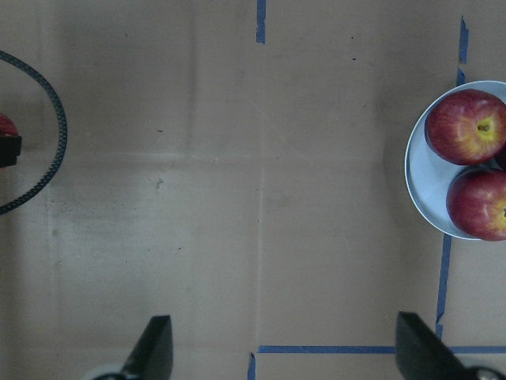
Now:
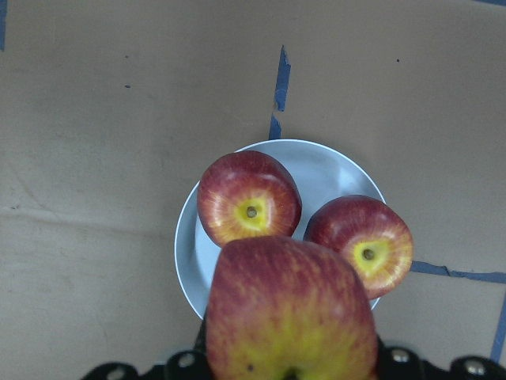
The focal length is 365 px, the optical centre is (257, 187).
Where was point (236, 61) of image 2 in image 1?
[430, 31]
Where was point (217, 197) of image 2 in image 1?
[460, 119]
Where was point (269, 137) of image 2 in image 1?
[457, 83]
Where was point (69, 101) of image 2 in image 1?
[313, 75]
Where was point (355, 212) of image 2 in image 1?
out of view
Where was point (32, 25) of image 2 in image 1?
[284, 23]
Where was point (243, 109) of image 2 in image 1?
[437, 65]
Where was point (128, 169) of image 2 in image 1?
[358, 119]
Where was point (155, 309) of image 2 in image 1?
[382, 221]
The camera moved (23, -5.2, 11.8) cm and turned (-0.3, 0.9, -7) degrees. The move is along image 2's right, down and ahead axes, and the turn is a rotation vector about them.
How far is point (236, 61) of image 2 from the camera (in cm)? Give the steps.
Match in image 1: (430, 31)
Lens distortion: small
With the camera's turn undone = (430, 31) rotated by (0.3, -0.9, 7) degrees = (441, 52)
Disparity in x = 441 − 236 = 205 px
Pixels from centre = 441 − 257 = 184 px
Depth = (focal length × move right − pixels from centre × move ahead) ÷ disparity = (365 × 23 − 184 × 11.8) ÷ 205 = (8395 − 2171.2) ÷ 205 = 6223.8 ÷ 205 = 30.4 cm
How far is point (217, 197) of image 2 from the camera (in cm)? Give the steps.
Match in image 1: (460, 119)
Lens distortion: small
With the camera's turn undone = (460, 119) rotated by (0.3, -0.9, 7) degrees = (460, 142)
Disparity in x = 460 − 217 = 243 px
Pixels from centre = 460 − 257 = 203 px
Depth = (focal length × move right − pixels from centre × move ahead) ÷ disparity = (365 × 23 − 203 × 11.8) ÷ 243 = (8395 − 2395.4) ÷ 243 = 5999.6 ÷ 243 = 24.7 cm
